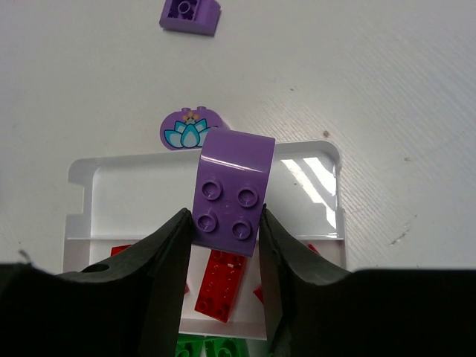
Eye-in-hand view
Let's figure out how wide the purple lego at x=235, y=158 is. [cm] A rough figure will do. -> roughly 3 cm
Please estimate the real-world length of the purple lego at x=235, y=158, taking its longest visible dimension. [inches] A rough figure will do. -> It's about 2 in long.
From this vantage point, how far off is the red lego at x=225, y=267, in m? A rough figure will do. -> Estimated at 0.26 m.
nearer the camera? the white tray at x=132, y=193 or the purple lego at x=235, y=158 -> the purple lego
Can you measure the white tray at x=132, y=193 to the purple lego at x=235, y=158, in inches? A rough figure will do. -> Roughly 8 in in a straight line.
